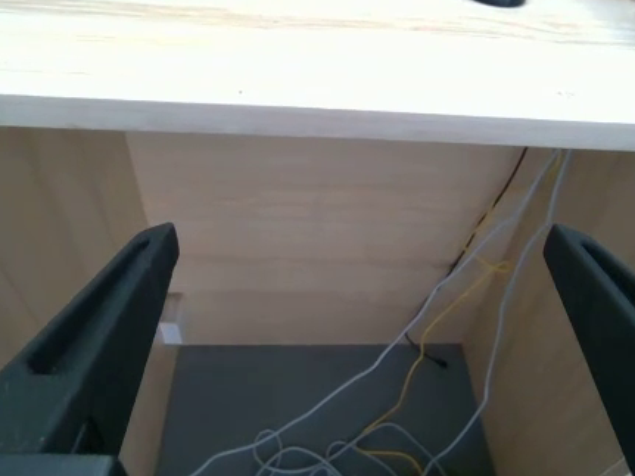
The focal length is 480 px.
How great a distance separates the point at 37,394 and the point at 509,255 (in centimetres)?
96.5

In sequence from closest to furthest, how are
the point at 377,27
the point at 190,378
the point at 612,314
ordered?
the point at 612,314 < the point at 377,27 < the point at 190,378

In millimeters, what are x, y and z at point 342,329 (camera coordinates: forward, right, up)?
(1119, 57, -213)

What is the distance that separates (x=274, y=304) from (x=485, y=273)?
1.473 feet

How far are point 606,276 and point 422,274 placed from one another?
0.910 m

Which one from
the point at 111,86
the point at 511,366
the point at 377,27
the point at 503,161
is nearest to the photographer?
the point at 111,86

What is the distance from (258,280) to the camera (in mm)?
985

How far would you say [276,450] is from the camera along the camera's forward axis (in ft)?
3.248

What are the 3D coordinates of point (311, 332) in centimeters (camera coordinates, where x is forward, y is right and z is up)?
(112.3, -1.5, -22.0)

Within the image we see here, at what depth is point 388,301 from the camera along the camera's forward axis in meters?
1.056

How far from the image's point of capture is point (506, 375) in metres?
0.955

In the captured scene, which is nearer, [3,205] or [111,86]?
[111,86]

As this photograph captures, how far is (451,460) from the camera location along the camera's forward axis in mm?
999

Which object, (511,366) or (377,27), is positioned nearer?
(377,27)

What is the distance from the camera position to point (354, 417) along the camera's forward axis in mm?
1038

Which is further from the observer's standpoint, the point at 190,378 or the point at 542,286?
the point at 190,378

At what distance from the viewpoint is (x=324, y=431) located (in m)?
1.016

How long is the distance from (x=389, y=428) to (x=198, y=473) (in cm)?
40.6

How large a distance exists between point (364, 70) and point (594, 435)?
0.689 metres

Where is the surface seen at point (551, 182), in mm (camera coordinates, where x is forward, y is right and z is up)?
(805, 391, 93)

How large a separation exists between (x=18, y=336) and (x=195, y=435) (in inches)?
25.28

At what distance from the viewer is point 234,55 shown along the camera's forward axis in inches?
11.06

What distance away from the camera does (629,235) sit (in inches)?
25.14
